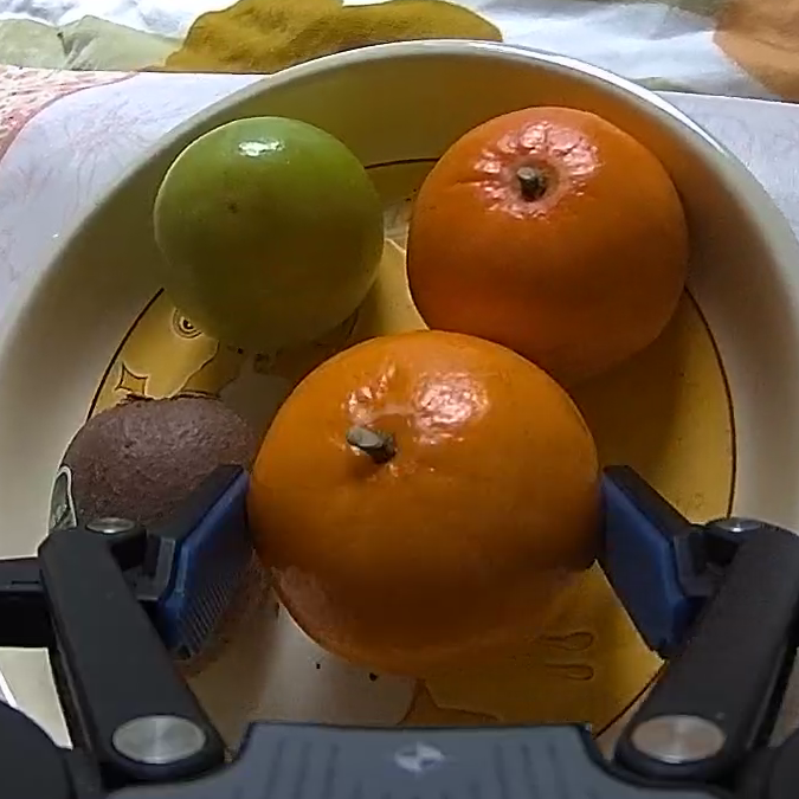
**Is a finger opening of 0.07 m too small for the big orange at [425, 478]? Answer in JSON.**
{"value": false}

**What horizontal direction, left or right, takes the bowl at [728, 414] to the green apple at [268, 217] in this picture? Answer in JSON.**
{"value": "left"}

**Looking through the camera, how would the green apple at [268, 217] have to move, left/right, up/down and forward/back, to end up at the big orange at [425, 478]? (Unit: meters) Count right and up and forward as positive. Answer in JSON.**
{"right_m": 0.033, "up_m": -0.040, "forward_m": -0.069}

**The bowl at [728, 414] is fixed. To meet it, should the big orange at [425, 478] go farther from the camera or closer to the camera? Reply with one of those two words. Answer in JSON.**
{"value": "farther"}

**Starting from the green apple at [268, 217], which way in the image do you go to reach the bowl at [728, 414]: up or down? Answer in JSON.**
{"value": "down"}

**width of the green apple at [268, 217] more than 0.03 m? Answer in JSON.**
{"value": true}

